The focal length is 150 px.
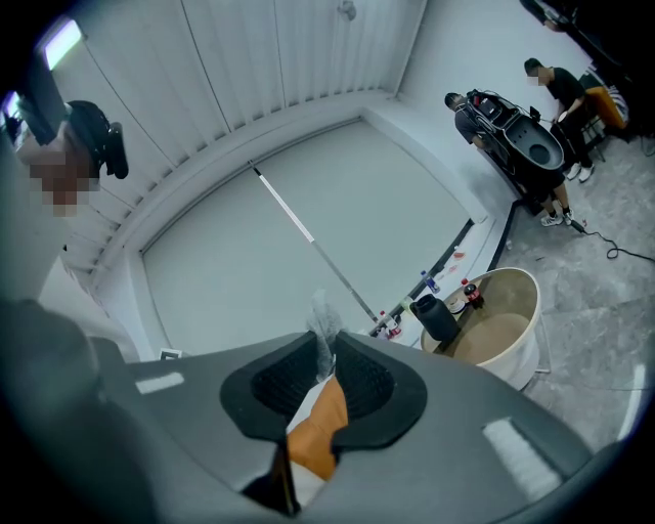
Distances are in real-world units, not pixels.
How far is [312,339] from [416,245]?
151.0 cm

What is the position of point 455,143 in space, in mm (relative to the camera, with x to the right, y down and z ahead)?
(1927, -1692, 1623)

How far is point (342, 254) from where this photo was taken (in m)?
1.291

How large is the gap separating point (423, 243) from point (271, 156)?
1.913m

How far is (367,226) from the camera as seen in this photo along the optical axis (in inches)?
53.95

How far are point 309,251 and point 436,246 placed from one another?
1.233m

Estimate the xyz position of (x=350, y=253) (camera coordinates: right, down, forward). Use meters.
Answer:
(0.189, -0.022, 1.295)

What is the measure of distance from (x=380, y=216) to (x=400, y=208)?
0.265 metres

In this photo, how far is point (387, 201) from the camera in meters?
1.461

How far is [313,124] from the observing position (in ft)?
5.364

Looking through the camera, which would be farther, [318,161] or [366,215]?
[318,161]

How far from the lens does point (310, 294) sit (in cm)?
119.3

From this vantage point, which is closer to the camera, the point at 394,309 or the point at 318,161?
the point at 394,309

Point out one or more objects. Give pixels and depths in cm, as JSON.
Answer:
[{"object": "teapot", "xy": [435, 317], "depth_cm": 55.5}, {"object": "small pale tea bag", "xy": [320, 314], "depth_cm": 10.9}]

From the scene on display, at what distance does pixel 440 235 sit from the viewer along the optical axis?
1.388 m

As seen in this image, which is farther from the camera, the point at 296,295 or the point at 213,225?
the point at 213,225

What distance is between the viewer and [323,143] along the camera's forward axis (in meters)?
1.671

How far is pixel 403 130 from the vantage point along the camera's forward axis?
5.164ft
